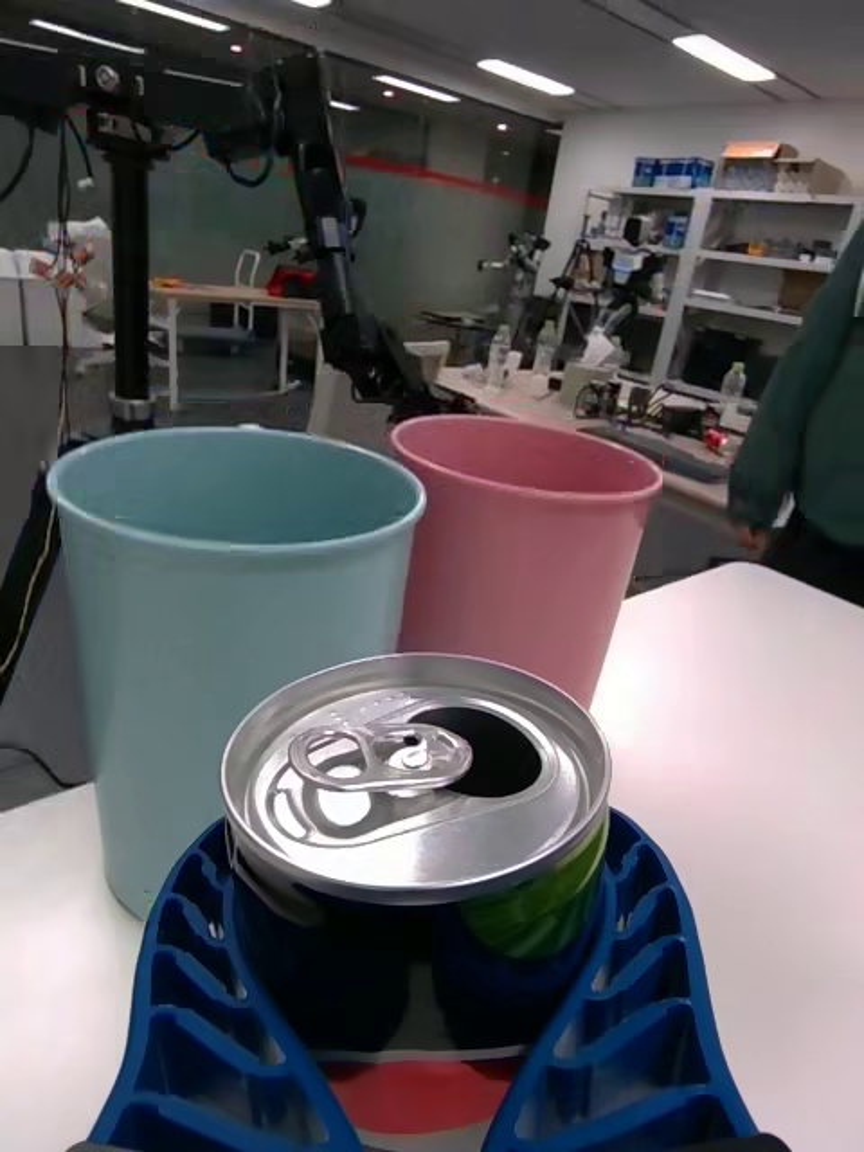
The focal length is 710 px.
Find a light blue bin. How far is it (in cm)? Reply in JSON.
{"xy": [188, 585], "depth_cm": 25.9}
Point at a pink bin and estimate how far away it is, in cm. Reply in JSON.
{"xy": [535, 549], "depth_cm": 36.8}
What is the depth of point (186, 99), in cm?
56.5
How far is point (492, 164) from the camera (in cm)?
723.9
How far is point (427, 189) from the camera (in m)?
7.08
